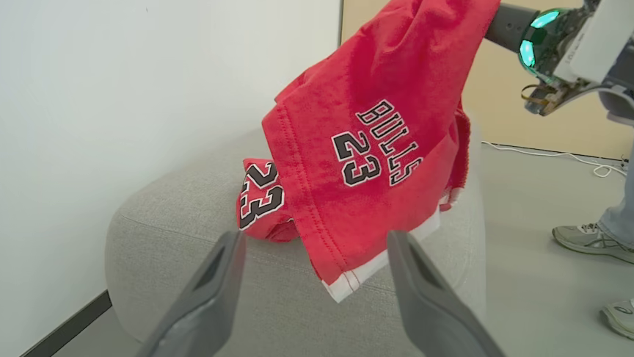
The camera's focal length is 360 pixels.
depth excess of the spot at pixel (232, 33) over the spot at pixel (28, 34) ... 480mm
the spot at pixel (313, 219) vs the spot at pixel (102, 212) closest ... the spot at pixel (313, 219)
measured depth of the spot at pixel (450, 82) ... 220mm
